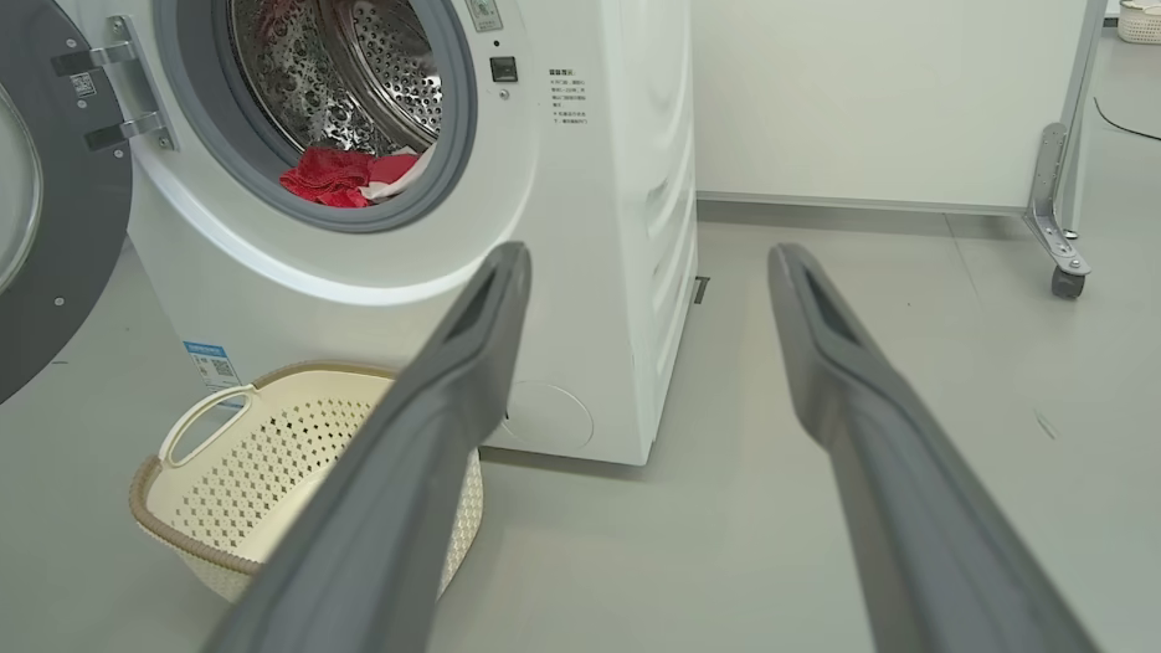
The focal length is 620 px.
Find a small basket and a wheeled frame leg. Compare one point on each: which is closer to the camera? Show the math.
Small basket: at (220, 499), depth ≈ 59.6 cm
Wheeled frame leg: at (1069, 272), depth ≈ 91.0 cm
Comparison: 59.6 < 91.0
Closer to the camera: small basket
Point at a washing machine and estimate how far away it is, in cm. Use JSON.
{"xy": [214, 9], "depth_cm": 57.7}
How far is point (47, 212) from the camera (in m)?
0.506
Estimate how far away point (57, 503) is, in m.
0.695
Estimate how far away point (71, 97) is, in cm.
52.4
